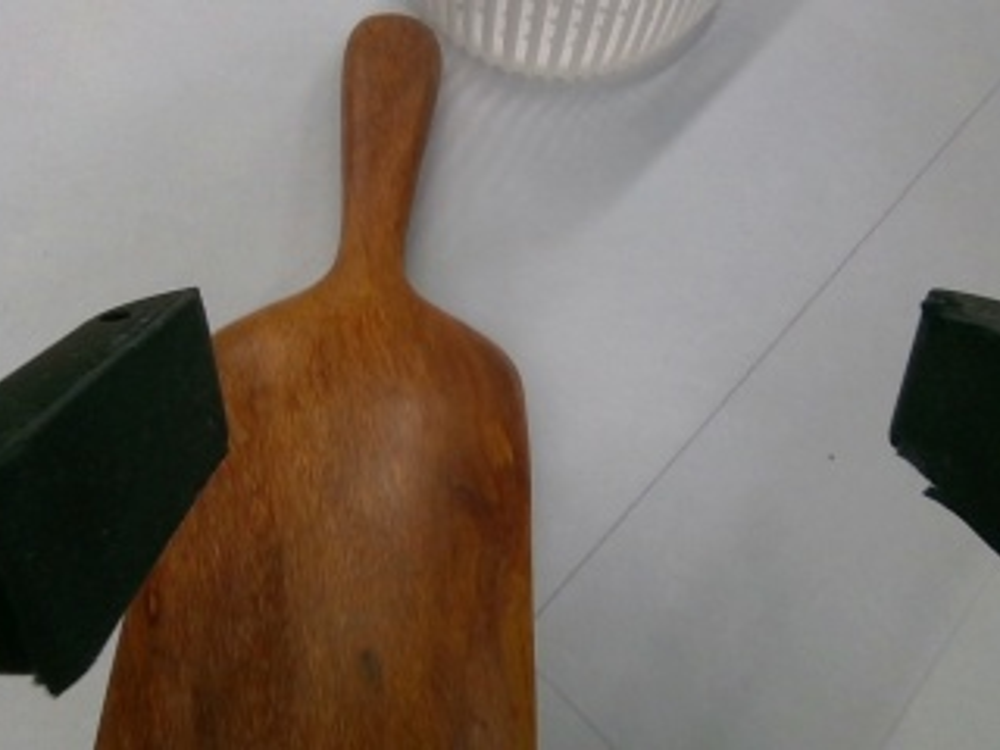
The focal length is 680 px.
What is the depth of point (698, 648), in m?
0.183
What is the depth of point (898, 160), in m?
0.235
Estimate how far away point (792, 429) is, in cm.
20.4
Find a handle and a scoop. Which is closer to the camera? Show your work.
Handle: pixel (392, 54), depth ~ 20.2 cm
Scoop: pixel (329, 632), depth ~ 12.9 cm
Comparison: 12.9 < 20.2
Closer to the camera: scoop
